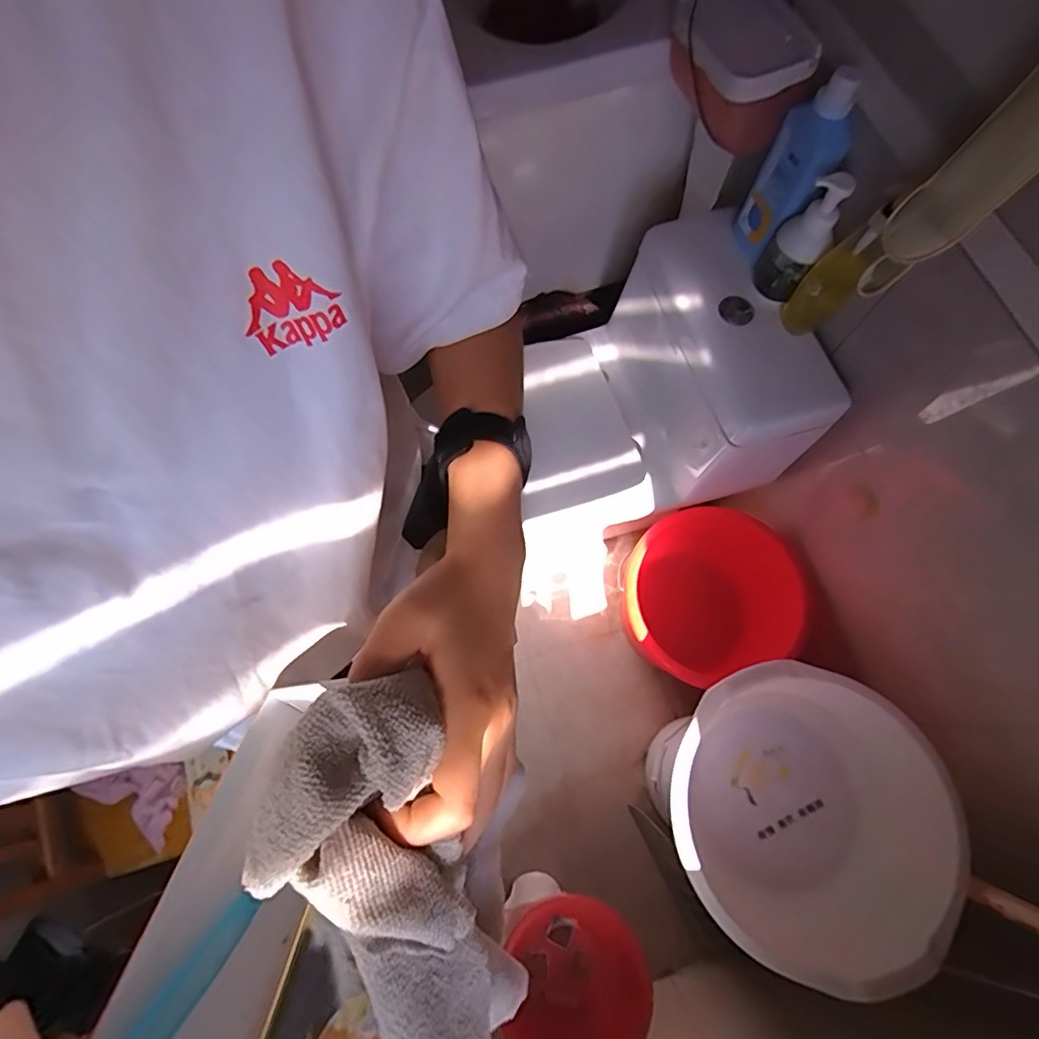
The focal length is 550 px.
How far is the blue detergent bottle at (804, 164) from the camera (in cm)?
81.5
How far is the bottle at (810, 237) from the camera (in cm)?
82.3
